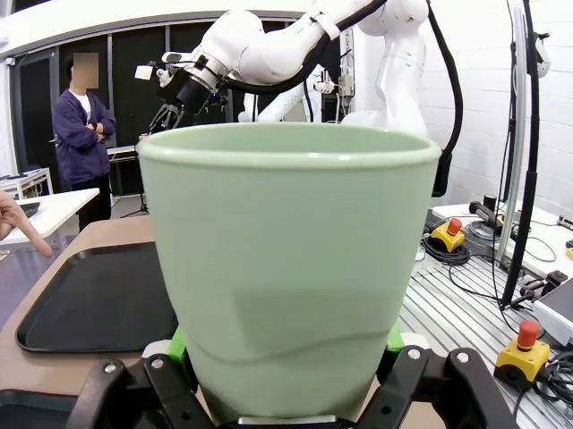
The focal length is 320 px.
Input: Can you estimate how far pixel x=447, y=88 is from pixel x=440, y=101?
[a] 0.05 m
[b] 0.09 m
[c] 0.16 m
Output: c
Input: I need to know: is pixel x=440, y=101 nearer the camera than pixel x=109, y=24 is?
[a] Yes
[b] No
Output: a
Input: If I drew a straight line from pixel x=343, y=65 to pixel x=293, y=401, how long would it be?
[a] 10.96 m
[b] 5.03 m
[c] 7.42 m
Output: b
